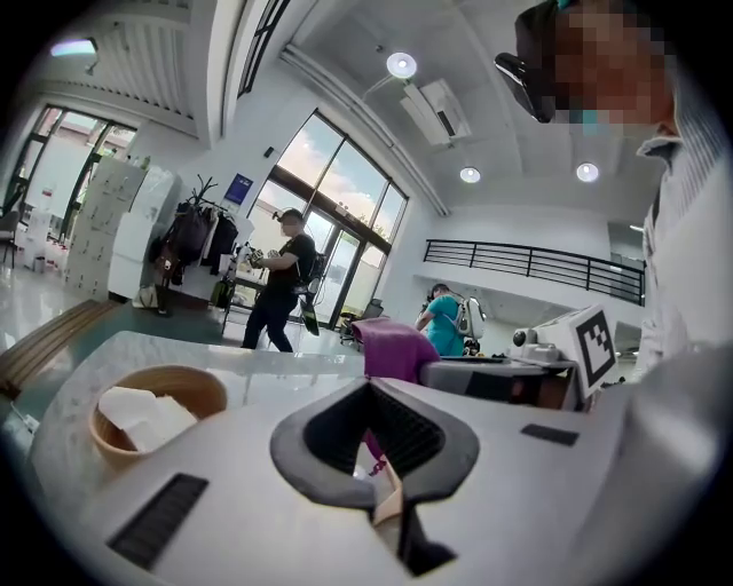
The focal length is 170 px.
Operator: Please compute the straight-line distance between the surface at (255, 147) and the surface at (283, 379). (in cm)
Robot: I'd say 349.3 cm.
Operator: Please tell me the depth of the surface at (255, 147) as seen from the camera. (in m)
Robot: Roughly 2.064 m.
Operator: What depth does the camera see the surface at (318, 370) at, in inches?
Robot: I'd estimate 23.2 in.
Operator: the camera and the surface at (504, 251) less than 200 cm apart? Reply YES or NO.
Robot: NO
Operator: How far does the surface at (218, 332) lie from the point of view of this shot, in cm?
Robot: Roughly 178.2 cm from the viewpoint.
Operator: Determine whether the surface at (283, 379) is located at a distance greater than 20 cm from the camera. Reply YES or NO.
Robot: YES
